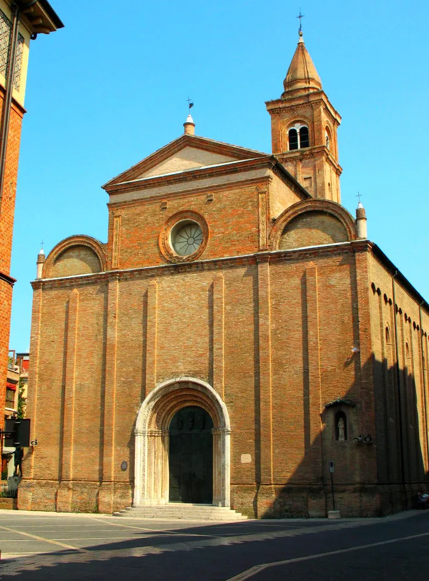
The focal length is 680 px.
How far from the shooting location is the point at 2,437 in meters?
9.94

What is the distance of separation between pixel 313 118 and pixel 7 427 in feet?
106

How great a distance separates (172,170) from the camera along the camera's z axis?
95.2ft

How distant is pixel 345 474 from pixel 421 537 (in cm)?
690

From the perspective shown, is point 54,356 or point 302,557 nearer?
point 302,557

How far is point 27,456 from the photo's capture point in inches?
1102

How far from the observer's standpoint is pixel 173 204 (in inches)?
1120

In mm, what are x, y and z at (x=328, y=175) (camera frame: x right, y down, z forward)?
(6408, -6442, 38250)

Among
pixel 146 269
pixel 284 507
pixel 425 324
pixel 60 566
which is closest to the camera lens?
pixel 60 566

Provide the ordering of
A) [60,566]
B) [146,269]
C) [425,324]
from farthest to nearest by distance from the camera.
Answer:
[425,324]
[146,269]
[60,566]

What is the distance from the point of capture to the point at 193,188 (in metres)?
28.1

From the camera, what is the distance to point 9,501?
1108 inches

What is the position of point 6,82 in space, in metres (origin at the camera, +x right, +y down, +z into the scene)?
(-3.58, -3.57, 11.73)

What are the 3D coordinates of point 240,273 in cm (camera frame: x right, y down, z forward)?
(99, -66, 2628)

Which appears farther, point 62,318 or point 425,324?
point 425,324

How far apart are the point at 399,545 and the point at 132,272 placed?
16599mm

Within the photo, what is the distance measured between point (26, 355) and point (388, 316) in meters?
44.8

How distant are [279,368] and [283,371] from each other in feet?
0.63

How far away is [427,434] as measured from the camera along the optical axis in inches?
1282

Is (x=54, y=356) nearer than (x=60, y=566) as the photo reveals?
No

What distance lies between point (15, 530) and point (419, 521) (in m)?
12.2

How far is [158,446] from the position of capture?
87.0 ft

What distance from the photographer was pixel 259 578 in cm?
1016
